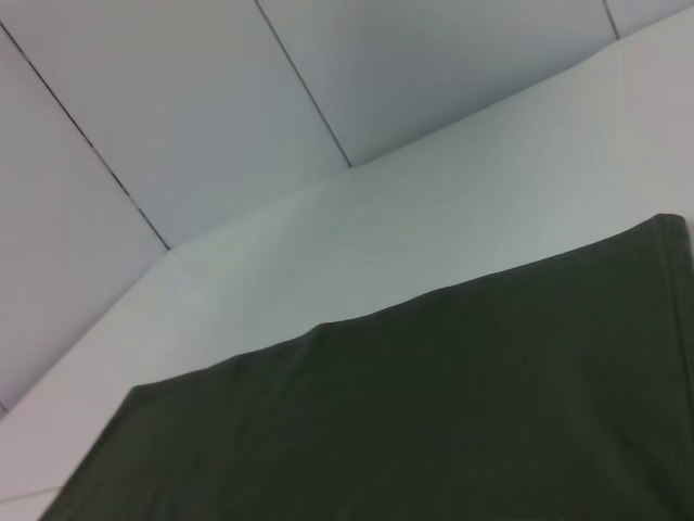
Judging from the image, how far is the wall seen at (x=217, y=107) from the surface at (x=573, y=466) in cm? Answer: 83.8
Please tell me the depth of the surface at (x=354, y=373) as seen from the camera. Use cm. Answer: 48.4
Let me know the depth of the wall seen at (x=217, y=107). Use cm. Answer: 101.0
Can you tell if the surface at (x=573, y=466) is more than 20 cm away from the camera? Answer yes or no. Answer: yes
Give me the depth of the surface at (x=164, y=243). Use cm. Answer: 119.0
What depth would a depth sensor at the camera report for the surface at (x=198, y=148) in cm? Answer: 105.8
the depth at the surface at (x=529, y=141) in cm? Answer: 71.3
